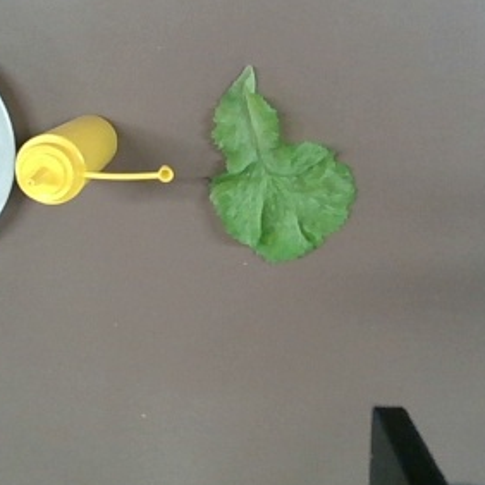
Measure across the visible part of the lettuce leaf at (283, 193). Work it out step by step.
Actual size: about 14.0 cm
Edges: (214, 123), (324, 236)
Size in the image = sqrt((324 - 214)^2 + (236 - 123)^2) = 158 px
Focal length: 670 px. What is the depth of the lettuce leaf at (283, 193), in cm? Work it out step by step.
Distance from the camera = focal length * actual size / size in the image = 670 * 14.0 / 158 = 59.4 cm
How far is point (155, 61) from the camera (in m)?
0.566
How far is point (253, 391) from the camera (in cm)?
63.0
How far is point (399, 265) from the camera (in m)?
0.603
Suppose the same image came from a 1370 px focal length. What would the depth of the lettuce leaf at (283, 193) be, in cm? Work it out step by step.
Distance from the camera = focal length * actual size / size in the image = 1370 * 14.0 / 158 = 121.4 cm
